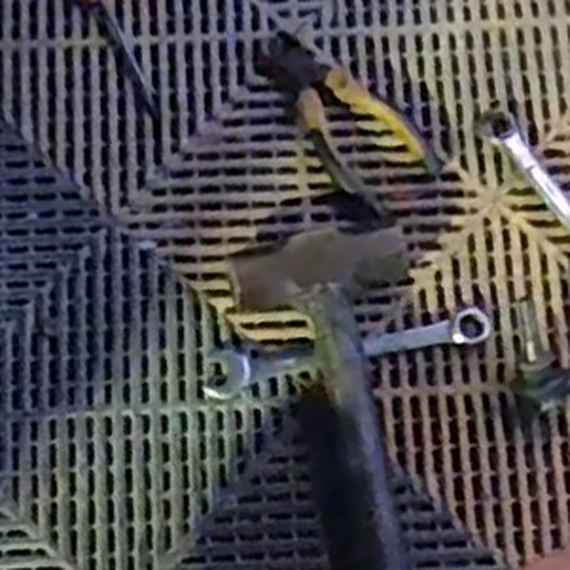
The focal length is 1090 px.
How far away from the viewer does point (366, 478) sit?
72.9cm

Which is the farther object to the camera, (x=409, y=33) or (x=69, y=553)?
(x=409, y=33)

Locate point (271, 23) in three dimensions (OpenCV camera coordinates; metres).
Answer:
(-0.010, -0.200, 0.851)

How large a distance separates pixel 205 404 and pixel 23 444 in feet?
0.429

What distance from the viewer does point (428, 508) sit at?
29.90 inches

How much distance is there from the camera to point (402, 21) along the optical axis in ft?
2.803

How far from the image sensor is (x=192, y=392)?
783 mm

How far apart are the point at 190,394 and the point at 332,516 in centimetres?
13.3

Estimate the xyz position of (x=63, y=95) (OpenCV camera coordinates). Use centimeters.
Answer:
(-16.7, -14.2, 83.7)

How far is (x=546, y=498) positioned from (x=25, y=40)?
51.5cm

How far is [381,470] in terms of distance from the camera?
0.729 meters

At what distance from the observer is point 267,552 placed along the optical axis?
0.755 metres

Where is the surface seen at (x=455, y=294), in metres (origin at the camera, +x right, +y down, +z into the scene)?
(0.125, 0.007, 0.800)

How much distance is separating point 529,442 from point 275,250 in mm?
224

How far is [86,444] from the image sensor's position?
0.773 metres

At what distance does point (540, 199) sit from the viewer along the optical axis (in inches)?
31.57

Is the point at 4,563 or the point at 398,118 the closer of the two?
the point at 4,563

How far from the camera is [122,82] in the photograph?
0.839m

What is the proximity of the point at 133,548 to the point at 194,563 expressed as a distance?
0.142ft

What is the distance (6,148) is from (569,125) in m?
0.423

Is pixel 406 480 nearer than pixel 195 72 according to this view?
Yes
